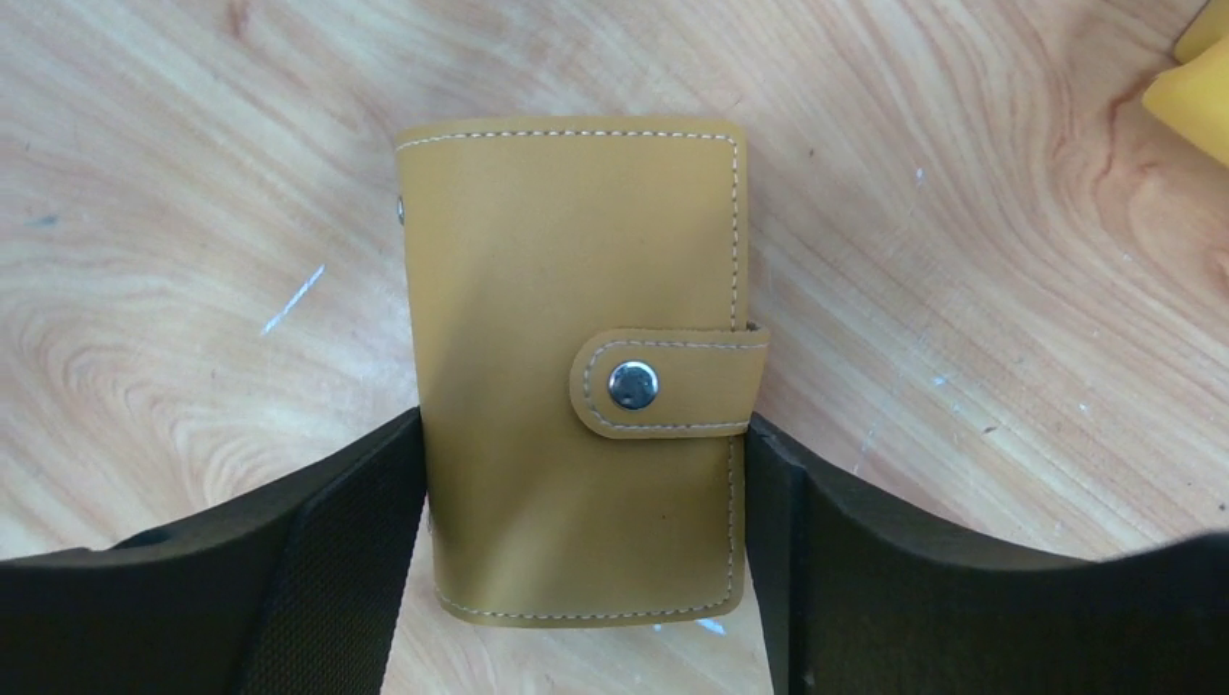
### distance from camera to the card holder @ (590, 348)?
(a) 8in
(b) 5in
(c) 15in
(b)

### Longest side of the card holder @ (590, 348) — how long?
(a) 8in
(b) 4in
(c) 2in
(b)

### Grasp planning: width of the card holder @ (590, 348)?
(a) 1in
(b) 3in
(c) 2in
(b)

